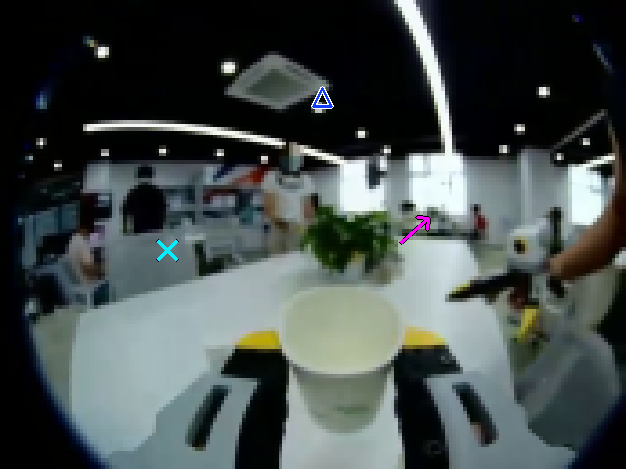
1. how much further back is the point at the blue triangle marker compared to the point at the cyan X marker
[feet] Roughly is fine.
7
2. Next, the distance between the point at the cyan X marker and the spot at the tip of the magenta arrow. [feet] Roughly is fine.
14
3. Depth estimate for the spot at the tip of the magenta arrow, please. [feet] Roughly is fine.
13
